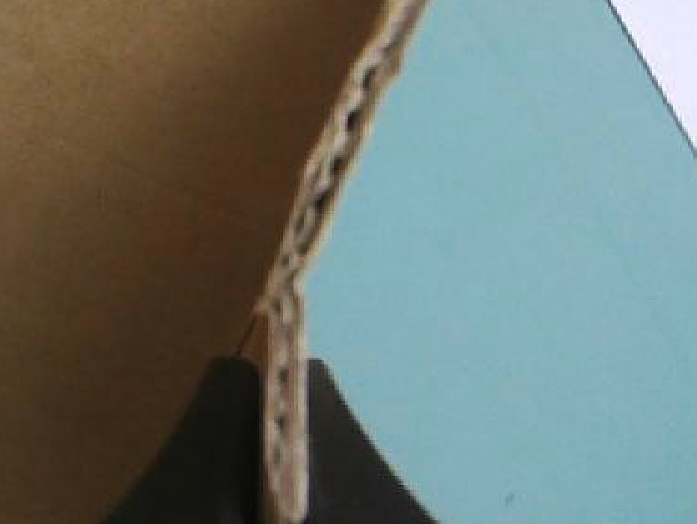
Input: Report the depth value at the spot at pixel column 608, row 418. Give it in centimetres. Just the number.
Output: 32.5
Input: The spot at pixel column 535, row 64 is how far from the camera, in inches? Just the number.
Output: 12.2
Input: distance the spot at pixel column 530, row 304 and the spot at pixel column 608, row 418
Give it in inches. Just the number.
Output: 2.0
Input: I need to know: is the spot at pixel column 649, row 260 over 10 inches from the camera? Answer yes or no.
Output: yes
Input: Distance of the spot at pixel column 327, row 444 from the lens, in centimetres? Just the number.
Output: 9.7
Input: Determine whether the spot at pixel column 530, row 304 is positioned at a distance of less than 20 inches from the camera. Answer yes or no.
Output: yes
